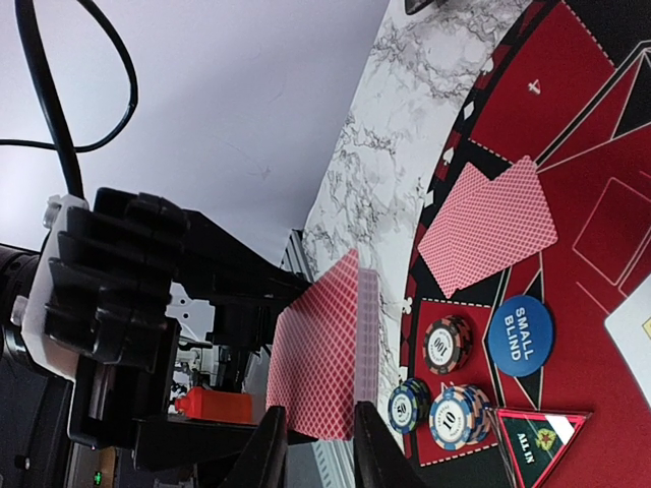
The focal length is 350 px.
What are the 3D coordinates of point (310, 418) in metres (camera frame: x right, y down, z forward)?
(-0.002, 0.065, 0.118)

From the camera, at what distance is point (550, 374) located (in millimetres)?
155

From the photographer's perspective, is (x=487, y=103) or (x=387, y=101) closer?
(x=487, y=103)

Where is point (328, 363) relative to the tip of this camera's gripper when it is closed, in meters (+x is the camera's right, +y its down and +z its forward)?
(0.003, -0.009, 0.024)

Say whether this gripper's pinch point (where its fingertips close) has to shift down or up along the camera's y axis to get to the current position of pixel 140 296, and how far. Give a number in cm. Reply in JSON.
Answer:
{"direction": "up", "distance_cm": 4.2}

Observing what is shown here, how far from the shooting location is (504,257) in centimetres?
20.6

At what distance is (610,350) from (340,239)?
36.4 cm

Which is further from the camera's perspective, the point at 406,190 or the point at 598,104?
the point at 406,190

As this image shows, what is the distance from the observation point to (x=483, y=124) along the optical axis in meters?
0.240

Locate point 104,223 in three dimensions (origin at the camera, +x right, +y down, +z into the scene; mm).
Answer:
(-39, -3, 57)

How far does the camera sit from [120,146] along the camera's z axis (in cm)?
52.6

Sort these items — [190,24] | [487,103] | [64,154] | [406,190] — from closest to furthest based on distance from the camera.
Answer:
1. [64,154]
2. [487,103]
3. [406,190]
4. [190,24]

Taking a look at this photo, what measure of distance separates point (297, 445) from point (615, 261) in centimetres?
48.2

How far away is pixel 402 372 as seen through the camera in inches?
11.10

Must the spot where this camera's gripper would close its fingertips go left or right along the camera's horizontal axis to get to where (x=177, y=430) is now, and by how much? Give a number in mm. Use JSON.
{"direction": "left", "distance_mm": 52}

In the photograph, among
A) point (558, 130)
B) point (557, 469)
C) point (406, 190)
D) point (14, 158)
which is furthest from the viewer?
point (14, 158)

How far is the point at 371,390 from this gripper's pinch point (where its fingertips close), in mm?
21

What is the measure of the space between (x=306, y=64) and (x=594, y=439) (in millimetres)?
563

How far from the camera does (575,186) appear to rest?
0.160 meters

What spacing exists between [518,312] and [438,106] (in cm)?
20.6

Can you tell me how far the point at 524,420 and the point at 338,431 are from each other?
0.436ft

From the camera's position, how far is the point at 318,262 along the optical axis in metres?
0.522

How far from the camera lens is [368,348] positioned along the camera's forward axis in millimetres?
113

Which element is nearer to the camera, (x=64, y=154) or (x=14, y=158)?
(x=64, y=154)

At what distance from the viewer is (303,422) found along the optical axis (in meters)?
0.123

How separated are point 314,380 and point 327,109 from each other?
0.513m

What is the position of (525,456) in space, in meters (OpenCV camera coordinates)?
(0.118, 0.122, 0.148)
